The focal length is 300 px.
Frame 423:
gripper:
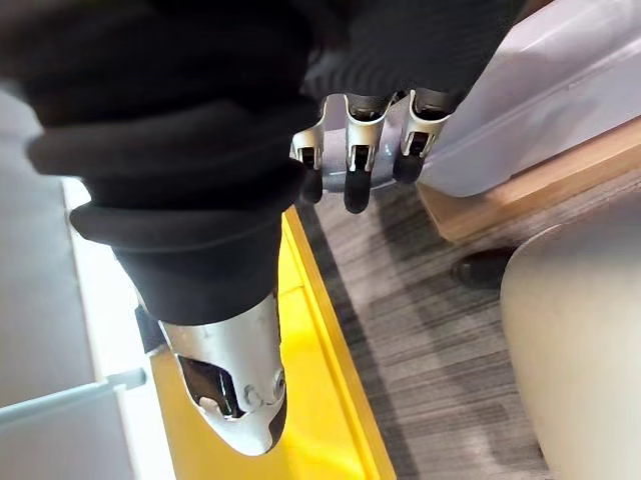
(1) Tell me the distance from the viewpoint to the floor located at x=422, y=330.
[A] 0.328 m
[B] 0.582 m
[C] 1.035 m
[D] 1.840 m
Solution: [B]
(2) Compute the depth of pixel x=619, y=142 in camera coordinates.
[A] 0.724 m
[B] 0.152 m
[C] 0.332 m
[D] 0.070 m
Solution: [C]
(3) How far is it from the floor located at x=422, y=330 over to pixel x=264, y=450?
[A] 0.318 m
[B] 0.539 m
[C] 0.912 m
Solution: [B]
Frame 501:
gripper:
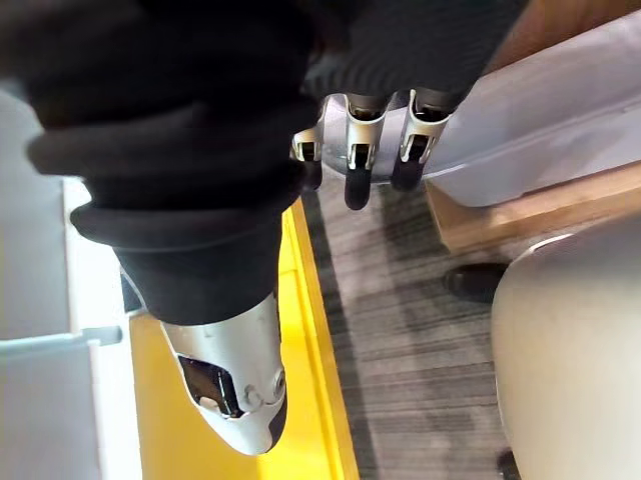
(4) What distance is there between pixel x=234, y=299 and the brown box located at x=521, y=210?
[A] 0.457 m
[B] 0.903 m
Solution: [A]
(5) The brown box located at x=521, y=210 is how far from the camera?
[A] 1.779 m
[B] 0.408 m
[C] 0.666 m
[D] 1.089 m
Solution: [B]
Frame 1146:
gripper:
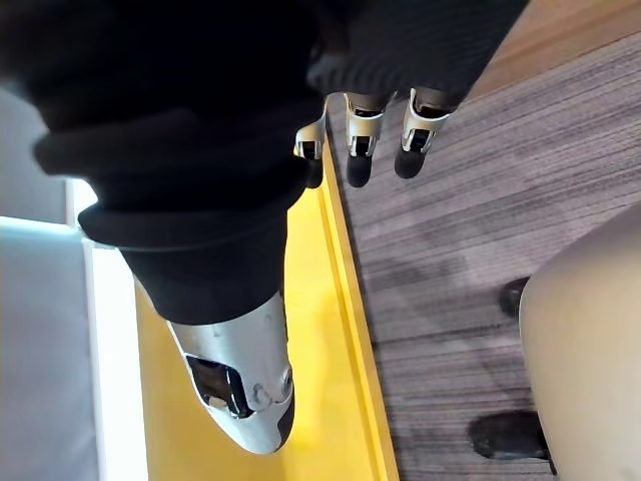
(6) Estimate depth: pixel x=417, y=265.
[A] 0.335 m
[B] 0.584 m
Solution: [B]
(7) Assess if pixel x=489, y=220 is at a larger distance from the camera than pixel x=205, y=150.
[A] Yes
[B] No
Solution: [A]
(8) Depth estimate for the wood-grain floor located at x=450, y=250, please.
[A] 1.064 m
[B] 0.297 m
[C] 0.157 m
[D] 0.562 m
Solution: [D]
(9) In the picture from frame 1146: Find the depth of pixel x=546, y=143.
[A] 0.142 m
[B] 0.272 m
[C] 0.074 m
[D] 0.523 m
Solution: [D]
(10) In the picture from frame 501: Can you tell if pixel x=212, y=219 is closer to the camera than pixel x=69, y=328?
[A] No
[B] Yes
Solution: [B]
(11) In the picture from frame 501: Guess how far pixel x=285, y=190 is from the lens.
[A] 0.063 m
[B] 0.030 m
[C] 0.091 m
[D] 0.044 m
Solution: [A]
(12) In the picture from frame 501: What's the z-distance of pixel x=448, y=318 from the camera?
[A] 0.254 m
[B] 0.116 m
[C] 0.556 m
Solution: [C]
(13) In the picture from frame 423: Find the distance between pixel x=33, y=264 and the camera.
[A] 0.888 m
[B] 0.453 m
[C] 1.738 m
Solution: [A]
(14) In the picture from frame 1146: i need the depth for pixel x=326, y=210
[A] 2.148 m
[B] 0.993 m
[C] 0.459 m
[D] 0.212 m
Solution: [C]
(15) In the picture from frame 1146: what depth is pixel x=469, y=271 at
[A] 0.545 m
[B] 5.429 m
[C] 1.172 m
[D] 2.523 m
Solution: [A]
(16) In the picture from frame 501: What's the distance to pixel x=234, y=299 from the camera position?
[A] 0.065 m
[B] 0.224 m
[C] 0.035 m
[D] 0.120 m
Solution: [A]
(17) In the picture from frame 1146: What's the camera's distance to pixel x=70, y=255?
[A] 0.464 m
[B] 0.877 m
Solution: [B]
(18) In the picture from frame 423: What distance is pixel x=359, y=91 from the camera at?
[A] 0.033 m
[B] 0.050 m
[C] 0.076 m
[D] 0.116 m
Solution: [C]
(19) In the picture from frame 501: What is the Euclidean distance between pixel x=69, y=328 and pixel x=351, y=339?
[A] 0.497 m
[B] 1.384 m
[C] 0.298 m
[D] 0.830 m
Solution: [D]
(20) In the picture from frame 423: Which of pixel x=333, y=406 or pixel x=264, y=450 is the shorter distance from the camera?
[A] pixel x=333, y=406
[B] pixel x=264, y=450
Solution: [B]
